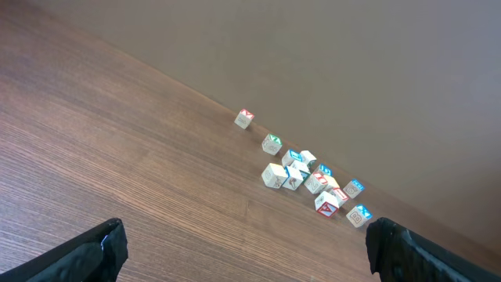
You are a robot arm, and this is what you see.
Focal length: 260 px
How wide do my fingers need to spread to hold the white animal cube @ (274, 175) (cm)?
~4.0 cm

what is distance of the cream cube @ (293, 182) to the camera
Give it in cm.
~46.4 cm

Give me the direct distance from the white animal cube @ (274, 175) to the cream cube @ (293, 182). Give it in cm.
~4.8 cm

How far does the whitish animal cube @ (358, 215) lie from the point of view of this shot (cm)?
~48.4 cm

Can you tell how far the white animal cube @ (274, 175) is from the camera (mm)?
~437 mm

